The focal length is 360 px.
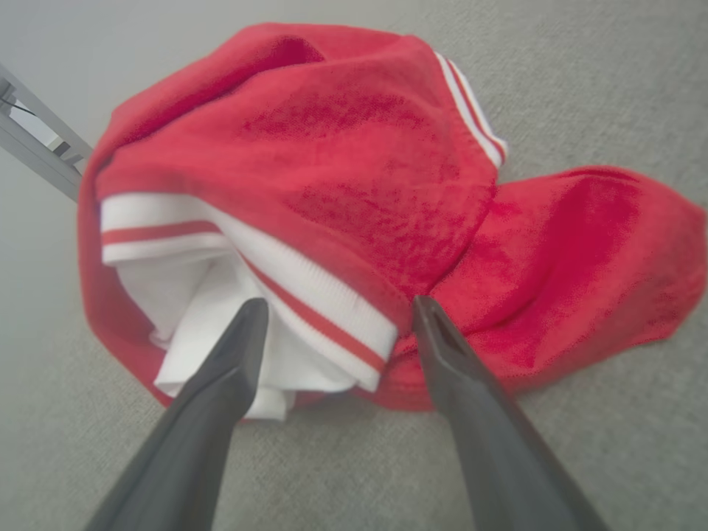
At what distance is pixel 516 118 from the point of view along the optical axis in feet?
0.569

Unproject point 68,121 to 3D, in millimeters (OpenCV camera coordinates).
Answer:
(-388, -197, 480)

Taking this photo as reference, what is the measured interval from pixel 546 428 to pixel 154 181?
125 mm

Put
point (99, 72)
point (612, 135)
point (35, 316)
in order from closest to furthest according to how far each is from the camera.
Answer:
1. point (612, 135)
2. point (35, 316)
3. point (99, 72)

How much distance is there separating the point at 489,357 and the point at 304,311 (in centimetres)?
5.6

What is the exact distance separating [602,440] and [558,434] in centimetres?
1.1

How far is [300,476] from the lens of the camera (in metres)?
0.111

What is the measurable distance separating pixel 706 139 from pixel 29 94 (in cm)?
65.0

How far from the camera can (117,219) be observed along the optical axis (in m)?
0.095

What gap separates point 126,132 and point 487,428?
0.373 ft

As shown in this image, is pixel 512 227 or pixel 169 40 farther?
pixel 169 40

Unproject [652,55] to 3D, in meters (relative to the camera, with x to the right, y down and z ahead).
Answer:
(0.141, -0.100, 0.170)

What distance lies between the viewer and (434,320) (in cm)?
8.9

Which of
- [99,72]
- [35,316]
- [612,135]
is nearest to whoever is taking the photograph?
[612,135]

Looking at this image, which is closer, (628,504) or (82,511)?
(628,504)

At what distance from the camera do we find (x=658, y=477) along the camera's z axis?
0.086 m

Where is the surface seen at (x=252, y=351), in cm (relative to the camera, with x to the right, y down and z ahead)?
(-2.5, 2.1, 8.6)

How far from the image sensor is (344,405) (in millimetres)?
120

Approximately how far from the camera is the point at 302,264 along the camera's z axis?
0.093 metres

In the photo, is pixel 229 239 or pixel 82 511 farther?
pixel 82 511

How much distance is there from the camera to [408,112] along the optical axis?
4.69 inches

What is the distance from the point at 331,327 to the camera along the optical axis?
0.094 meters

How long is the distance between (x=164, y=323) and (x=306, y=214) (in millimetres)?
69
